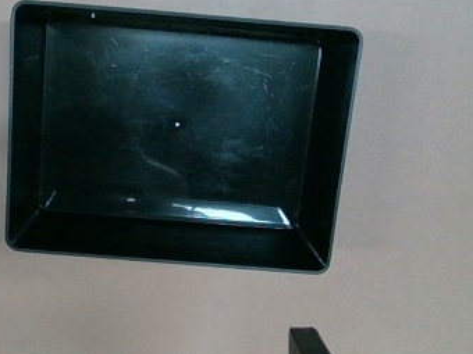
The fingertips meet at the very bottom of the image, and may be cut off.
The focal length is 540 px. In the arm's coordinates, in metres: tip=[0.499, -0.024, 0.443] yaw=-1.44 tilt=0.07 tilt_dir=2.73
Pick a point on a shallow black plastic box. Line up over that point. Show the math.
Shallow black plastic box: pixel (180, 139)
Where the gripper would land: (167, 125)
Gap right in the image ~ 0.014 m
Gap up in the image ~ -0.016 m
Image right, in the arm's axes = (cos(yaw), sin(yaw)) = (cos(-1.44), sin(-1.44)) = (0.130, -0.991)
Image up, in the arm's axes = (-sin(yaw), cos(yaw)) = (0.991, 0.130)
Move = gap right * image right + gap up * image up = 0.014 * (0.130, -0.991) + (-0.016) * (0.991, 0.130) = (-0.014, -0.016) m
Target = tip + move = (0.499, -0.024) + (-0.014, -0.016) = (0.485, -0.040) m
Distance to move = sqrt((-0.014)**2 + (-0.016)**2) = 0.021 m
Already lined up (within 0.02 m)? 0.021 >= 0.02, so no
